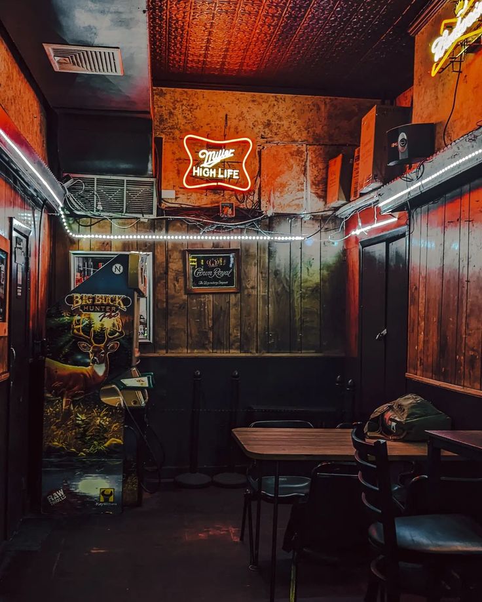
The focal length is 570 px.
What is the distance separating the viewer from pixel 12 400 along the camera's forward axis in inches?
173

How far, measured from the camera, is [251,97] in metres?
6.46

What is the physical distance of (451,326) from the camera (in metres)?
4.20

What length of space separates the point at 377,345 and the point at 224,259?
1935 millimetres

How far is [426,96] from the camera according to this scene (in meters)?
4.72

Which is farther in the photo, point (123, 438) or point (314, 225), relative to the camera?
point (314, 225)

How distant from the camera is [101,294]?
501cm

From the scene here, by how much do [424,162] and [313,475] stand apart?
237cm

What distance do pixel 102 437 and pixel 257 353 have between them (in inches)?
84.5

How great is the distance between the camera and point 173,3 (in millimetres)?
4707

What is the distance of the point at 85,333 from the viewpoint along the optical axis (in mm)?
4953

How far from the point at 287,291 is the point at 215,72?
98.0 inches

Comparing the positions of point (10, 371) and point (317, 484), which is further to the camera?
point (10, 371)

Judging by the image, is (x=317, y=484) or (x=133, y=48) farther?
(x=133, y=48)

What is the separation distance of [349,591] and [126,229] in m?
4.19

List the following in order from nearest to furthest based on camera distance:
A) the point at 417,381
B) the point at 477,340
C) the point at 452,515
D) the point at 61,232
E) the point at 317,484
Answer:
the point at 452,515 < the point at 317,484 < the point at 477,340 < the point at 417,381 < the point at 61,232

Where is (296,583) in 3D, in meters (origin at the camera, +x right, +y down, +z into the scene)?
(0.33, 1.66, 3.37)

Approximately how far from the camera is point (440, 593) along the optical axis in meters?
2.36

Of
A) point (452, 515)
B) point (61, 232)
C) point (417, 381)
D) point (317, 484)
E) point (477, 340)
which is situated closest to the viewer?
point (452, 515)

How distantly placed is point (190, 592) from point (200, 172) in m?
4.16

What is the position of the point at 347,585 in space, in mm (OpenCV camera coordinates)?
(677, 1806, 3646)

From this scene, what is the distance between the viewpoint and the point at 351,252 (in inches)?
252

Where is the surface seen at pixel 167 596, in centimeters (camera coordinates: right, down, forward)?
(-45, 179, 348)
